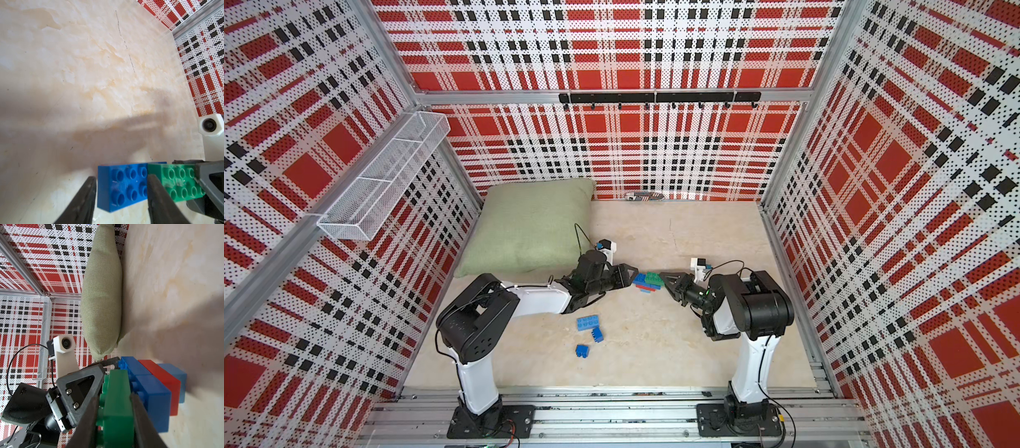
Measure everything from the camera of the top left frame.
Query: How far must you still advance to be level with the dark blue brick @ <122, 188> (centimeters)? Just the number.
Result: 0.6
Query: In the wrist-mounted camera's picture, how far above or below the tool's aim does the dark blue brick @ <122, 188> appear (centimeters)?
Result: 1.7 down
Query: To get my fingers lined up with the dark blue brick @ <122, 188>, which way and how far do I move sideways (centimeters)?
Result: 0.1 right
